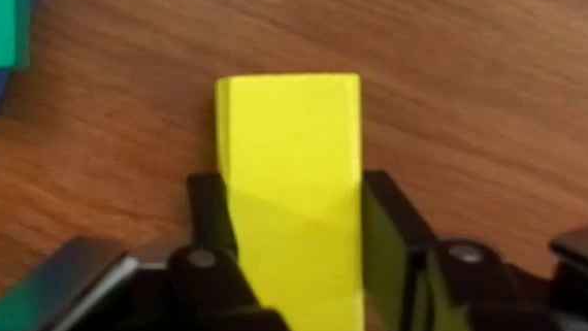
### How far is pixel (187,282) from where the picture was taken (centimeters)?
11.9

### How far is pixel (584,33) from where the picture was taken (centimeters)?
20.1

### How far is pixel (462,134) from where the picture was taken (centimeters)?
19.9

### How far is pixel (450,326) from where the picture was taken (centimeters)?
11.7

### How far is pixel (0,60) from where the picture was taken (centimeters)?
13.7

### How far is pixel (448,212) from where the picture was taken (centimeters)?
20.0

